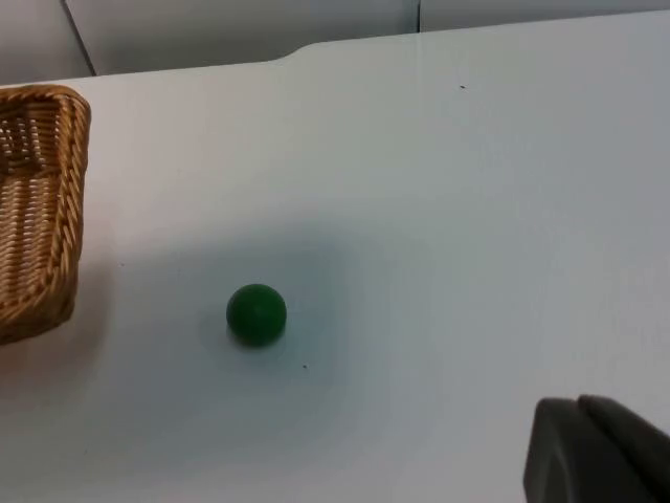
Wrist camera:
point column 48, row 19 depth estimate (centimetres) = 75
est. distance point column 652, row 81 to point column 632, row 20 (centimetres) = 12
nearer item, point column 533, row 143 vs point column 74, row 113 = point column 74, row 113
